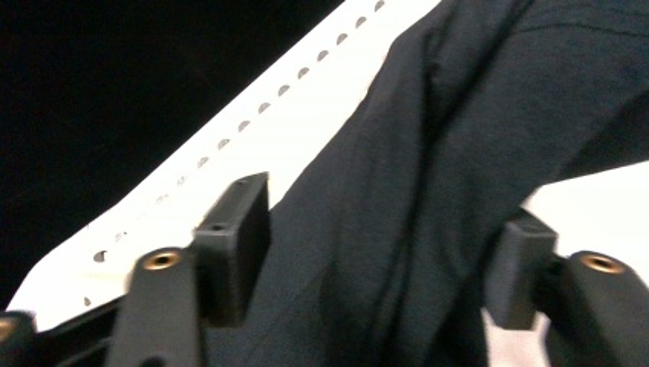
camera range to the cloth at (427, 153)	100 millimeters
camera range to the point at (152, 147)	1062 millimeters
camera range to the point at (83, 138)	936 millimeters
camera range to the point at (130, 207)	176 millimeters
